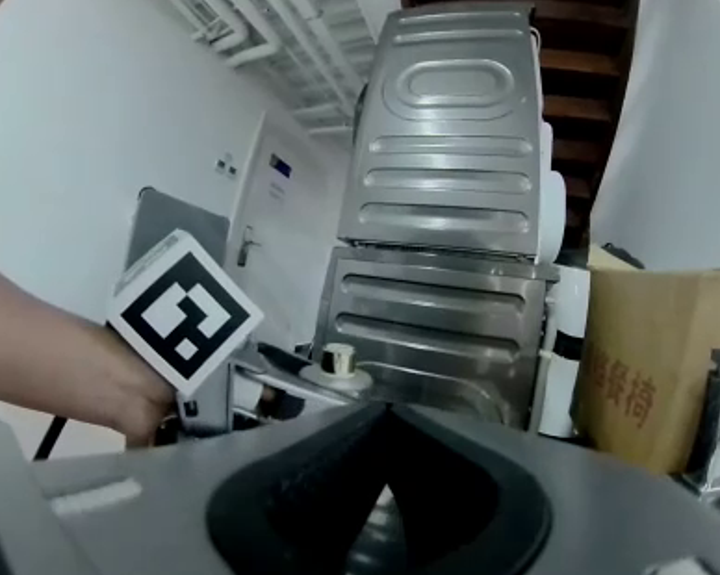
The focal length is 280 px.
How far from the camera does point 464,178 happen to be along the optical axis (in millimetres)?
577

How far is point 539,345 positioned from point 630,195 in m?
1.472

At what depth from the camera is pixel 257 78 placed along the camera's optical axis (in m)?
1.949

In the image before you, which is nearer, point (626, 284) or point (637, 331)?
point (637, 331)

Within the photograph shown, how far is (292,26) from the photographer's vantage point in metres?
1.331

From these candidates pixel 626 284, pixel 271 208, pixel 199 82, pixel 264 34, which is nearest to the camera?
pixel 626 284

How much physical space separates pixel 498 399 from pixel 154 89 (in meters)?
2.251

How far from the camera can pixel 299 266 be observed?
9.724ft

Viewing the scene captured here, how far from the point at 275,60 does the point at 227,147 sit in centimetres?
91.1

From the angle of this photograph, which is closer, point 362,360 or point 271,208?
point 362,360

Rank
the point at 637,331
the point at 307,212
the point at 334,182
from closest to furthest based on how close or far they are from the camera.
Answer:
the point at 637,331 < the point at 307,212 < the point at 334,182

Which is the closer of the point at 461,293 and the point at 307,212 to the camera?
the point at 461,293

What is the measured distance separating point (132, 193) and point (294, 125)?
5.425 ft

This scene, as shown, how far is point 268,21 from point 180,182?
3.924 feet

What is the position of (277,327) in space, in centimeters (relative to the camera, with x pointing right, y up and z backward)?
(-83.4, -40.5, -280.1)

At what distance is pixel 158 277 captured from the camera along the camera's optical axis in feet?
0.496

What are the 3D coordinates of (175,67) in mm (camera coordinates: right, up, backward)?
(-1235, 1382, -1356)

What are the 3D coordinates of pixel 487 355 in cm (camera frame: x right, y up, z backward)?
(26.0, -14.3, -53.8)

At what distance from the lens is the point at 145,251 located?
1331 mm

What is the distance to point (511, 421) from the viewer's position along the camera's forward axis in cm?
50.9

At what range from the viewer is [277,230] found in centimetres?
258.1

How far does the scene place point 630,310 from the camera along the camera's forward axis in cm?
41.1

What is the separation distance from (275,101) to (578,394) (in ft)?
9.436
